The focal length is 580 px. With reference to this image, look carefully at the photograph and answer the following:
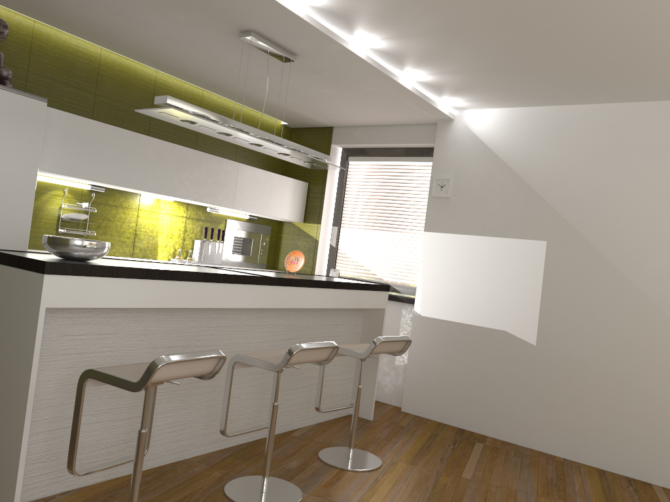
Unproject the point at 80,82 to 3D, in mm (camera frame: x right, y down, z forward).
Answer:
(-1919, -1272, 4381)

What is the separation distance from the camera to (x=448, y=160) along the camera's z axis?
17.1 feet

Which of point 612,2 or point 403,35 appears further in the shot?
point 403,35

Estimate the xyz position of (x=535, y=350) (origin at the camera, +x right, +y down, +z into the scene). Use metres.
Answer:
(1.60, 0.79, 4.63)

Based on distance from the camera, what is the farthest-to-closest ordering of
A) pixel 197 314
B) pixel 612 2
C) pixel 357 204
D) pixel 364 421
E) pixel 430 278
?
pixel 357 204
pixel 430 278
pixel 364 421
pixel 197 314
pixel 612 2

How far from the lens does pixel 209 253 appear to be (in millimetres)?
5402

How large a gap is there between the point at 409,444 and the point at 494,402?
3.04 ft

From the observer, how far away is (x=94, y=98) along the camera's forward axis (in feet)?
14.7

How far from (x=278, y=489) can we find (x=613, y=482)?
2.42 metres

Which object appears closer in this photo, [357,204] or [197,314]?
[197,314]

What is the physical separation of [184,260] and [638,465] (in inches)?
154

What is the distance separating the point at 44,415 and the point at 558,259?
3.71 meters

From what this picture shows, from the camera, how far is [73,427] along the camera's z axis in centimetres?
235

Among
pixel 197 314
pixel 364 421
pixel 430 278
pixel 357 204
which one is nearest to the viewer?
pixel 197 314

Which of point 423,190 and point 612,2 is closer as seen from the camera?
point 612,2

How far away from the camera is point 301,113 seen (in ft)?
18.6

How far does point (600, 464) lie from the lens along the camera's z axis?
4.30 m

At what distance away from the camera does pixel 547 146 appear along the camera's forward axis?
4.71 metres

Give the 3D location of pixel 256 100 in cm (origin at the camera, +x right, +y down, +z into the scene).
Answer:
(-73, -140, 540)

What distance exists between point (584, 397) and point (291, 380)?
2222 mm

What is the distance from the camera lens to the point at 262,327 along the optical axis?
3907 mm

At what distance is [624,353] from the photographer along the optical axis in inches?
168

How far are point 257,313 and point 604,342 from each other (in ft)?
8.52
